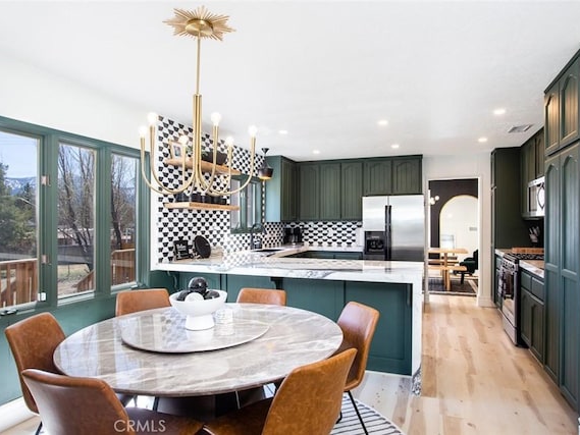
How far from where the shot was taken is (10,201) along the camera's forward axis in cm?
248

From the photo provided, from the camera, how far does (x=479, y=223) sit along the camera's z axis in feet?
19.6

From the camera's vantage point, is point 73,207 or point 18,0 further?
point 73,207

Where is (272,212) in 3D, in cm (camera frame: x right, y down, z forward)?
(-28, -8, 591)

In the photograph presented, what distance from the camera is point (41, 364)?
71.3 inches

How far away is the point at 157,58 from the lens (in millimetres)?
2411

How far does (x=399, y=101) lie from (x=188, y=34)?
207 cm

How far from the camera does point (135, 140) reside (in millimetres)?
3490

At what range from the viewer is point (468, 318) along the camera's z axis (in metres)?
5.16

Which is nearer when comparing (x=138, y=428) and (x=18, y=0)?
(x=138, y=428)

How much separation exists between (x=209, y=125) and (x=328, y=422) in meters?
3.39

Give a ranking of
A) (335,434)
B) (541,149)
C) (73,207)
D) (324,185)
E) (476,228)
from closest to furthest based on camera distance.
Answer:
(335,434), (73,207), (541,149), (324,185), (476,228)

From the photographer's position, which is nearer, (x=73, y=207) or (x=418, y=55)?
(x=418, y=55)

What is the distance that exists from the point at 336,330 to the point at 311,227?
4859 millimetres

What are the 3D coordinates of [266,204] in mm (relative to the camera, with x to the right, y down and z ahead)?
(-385, -214, 5943)

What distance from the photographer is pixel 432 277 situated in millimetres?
8807

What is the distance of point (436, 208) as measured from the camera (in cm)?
1068

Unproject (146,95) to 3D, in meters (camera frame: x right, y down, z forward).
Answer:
(-1.23, -1.04, 3.09)

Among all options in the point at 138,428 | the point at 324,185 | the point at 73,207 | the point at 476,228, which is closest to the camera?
the point at 138,428

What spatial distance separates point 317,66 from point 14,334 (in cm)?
238

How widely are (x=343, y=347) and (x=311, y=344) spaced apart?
53 cm

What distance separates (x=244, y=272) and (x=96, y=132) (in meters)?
1.76

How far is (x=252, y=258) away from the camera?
424 cm
